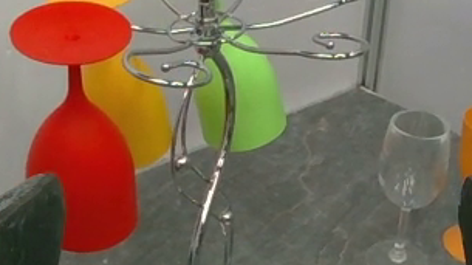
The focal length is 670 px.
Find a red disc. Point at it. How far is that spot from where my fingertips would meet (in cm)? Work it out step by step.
Where the fingertips would meet: at (266, 195), depth ≈ 14.9 cm
Red disc: at (75, 31), depth ≈ 42.7 cm
Ahead = object depth - fingertip depth = 42.7 - 14.9 = 27.8 cm
Right of the fingertips ≈ -12.6 cm
Down from the fingertips ≈ -6.9 cm
Distance = sqrt(ahead^2 + right^2 + down^2) = sqrt(27.8^2 + (-12.6)^2 + (-6.9)^2) = 31.3 cm
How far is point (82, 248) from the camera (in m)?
0.491
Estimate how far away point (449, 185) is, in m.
0.883
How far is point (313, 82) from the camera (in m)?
1.081
